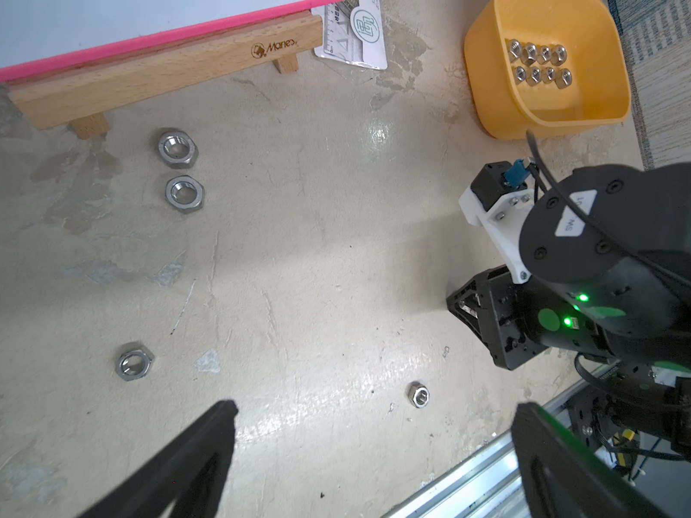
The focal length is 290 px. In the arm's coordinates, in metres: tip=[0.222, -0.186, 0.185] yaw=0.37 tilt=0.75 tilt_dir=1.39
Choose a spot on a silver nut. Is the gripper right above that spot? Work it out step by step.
Silver nut: pixel (178, 148)
Where the gripper would land: (293, 344)
Error right in the picture ≈ -0.093 m
Error up in the picture ≈ 0.144 m
Picture right, in the arm's axes = (cos(yaw), sin(yaw)) = (cos(0.37), sin(0.37)) = (0.932, 0.362)
Picture up, in the arm's axes = (-sin(yaw), cos(yaw)) = (-0.362, 0.932)
Move = error right · picture right + error up · picture up = -0.093 · (0.932, 0.362) + 0.144 · (-0.362, 0.932) = (-0.139, 0.101) m
New position = tip + move = (0.222, -0.186) + (-0.139, 0.101) = (0.083, -0.085) m
Length of the move = √((-0.139)² + 0.101²) = 0.172 m
Lined up (within 0.02 m)? 0.172 ≥ 0.02, so no
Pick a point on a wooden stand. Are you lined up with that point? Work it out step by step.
Wooden stand: pixel (68, 96)
Where the gripper would land: (293, 344)
Error right in the picture ≈ -0.134 m
Error up in the picture ≈ 0.138 m
Picture right, in the arm's axes = (cos(yaw), sin(yaw)) = (cos(0.37), sin(0.37)) = (0.932, 0.362)
Picture up, in the arm's axes = (-sin(yaw), cos(yaw)) = (-0.362, 0.932)
Move = error right · picture right + error up · picture up = -0.134 · (0.932, 0.362) + 0.138 · (-0.362, 0.932) = (-0.175, 0.080) m
New position = tip + move = (0.222, -0.186) + (-0.175, 0.080) = (0.047, -0.106) m
Length of the move = √((-0.175)² + 0.080²) = 0.192 m
Lined up (within 0.02 m)? 0.192 ≥ 0.02, so no
